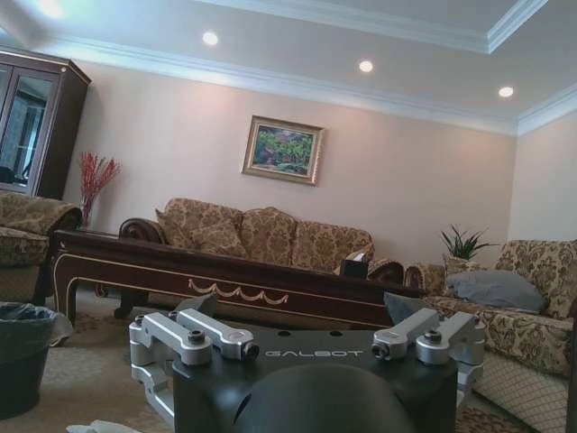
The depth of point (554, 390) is 1349 millimeters.
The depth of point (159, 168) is 3787 millimeters.
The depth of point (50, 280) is 2258 millimeters.
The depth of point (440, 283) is 2476 millimeters.
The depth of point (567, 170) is 3251 millimeters.
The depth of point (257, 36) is 3308 millimeters.
